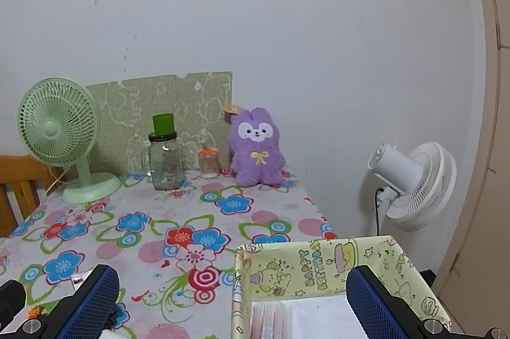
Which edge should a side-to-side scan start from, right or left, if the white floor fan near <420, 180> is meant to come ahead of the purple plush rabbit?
right
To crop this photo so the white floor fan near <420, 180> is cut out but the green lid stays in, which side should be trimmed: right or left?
right
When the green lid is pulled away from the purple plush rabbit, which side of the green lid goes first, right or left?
left
